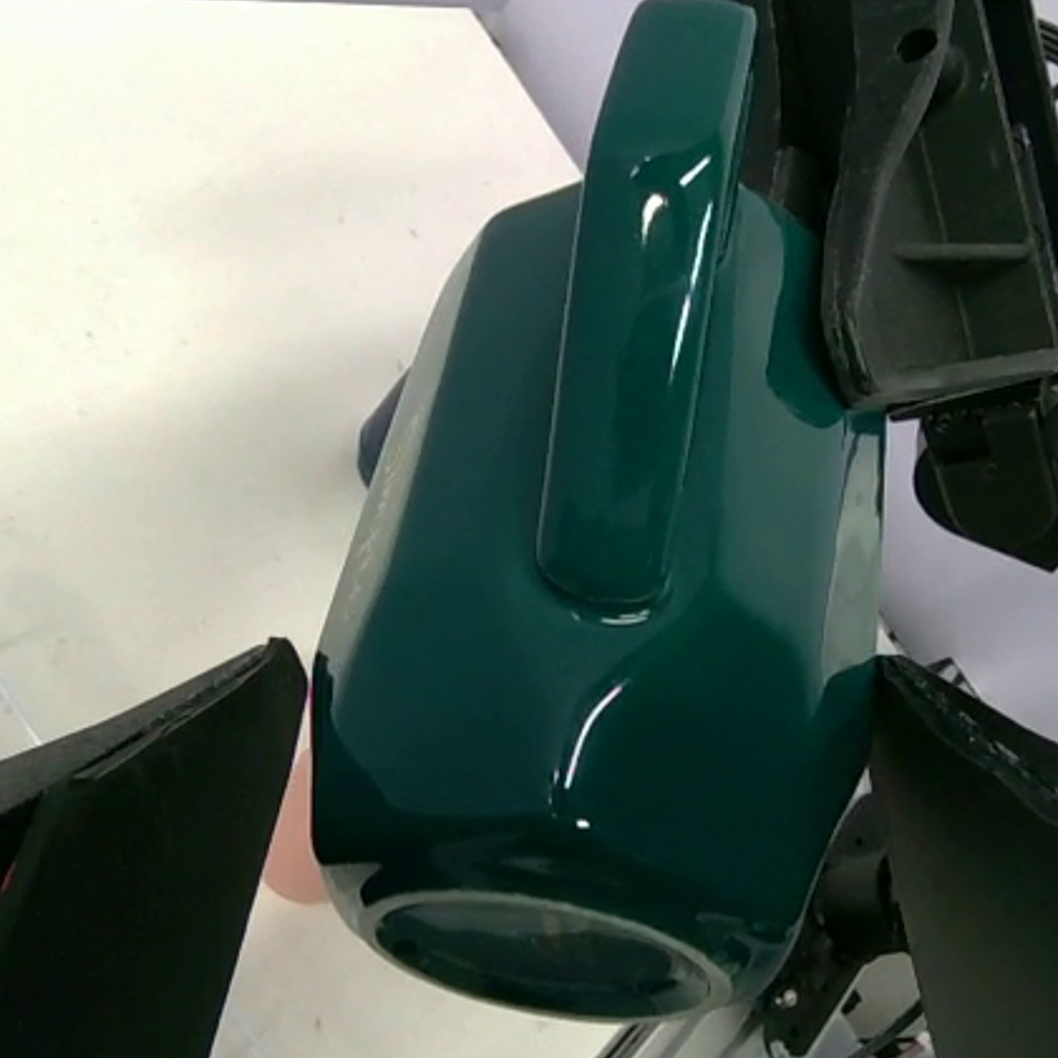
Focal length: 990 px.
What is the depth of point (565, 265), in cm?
13.5
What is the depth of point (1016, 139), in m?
0.201
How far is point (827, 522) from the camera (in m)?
0.134
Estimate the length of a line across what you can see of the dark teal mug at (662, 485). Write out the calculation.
Real size: about 11.9 cm
Endpoints: (495, 1002), (756, 197)
Size in the image = sqrt((756 - 495)^2 + (1002 - 197)^2) = 846 px
